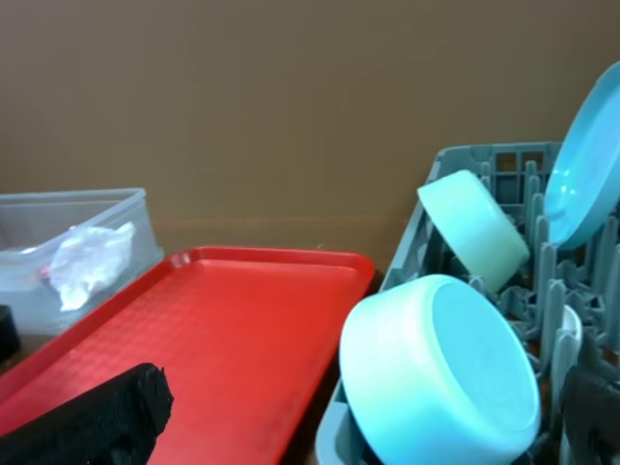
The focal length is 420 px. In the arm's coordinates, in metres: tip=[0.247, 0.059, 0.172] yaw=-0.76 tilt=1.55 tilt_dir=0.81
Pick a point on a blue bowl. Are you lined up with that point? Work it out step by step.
Blue bowl: pixel (438, 368)
Where the gripper would land if it went straight down: below the image
Offset right in the image ≈ 0.026 m
Offset up in the image ≈ 0.071 m
Image right, in the arm's axes = (cos(yaw), sin(yaw)) = (cos(-0.76), sin(-0.76)) = (0.725, -0.689)
Image up, in the arm's axes = (-sin(yaw), cos(yaw)) = (0.689, 0.725)
Move = offset right · image right + offset up · image up = 0.026 · (0.725, -0.689) + 0.071 · (0.689, 0.725) = (0.068, 0.034) m
Target = tip + move = (0.247, 0.059) + (0.068, 0.034) = (0.315, 0.093) m
Distance to move = √(0.068² + 0.034²) = 0.076 m
Lined up (within 0.02 m)? 0.076 ≥ 0.02, so no
